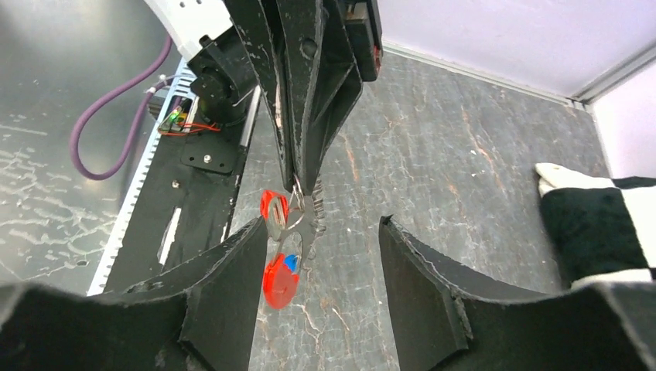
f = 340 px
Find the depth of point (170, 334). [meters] Maybe 0.058 meters.
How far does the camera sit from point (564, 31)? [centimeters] 65.0 centimeters, roughly.
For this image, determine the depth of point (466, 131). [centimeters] Point (466, 131) sits about 61.1 centimeters away.
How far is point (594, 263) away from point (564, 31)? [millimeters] Around 468 millimeters.
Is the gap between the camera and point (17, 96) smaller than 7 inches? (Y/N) N.
